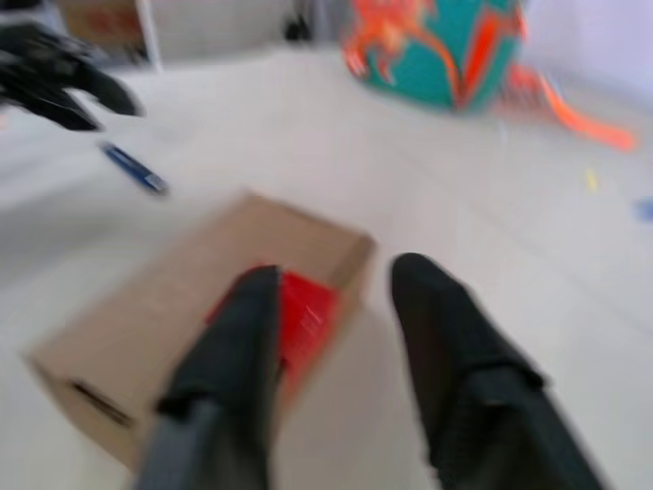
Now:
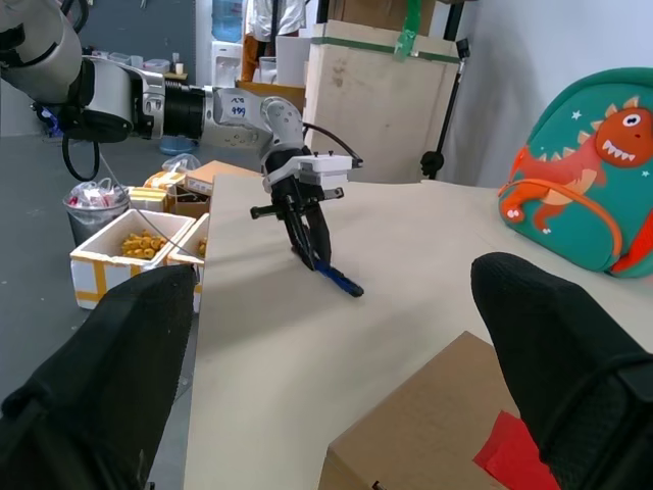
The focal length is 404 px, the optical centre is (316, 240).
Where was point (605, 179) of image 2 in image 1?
[437, 8]
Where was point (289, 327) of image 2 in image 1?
[92, 237]
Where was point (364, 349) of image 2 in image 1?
[178, 241]
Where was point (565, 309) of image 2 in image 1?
on the gripper
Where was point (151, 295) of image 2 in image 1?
on the gripper
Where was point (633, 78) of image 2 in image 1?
out of view
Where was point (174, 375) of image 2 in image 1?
on the gripper
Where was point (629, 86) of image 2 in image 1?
out of view
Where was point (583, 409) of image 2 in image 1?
on the gripper
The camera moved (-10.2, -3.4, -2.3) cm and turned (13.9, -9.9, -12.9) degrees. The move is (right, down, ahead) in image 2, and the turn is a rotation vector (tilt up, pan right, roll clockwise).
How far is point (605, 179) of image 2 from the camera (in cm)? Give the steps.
In image 1: (437, 8)
Lens distortion: too large to triangulate
Estimated depth ~ 52.8 cm
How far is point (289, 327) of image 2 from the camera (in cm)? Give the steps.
In image 1: (92, 237)
Lens distortion: small
Corrected for the turn = (92, 237) rotated by (-13.9, 9.9, 12.9) degrees = (169, 293)
Shift in x = 169 - 289 = -120 px
Pixels from centre = 169 - 316 = -147 px
Depth = (focal length * move right - pixels from centre * move ahead) / shift = (404 * (-10.2) - (-147) * (-2.3)) / (-120) = (-4120.8 - 338.1) / (-120) = -4458.9 / (-120) = 37.2 cm
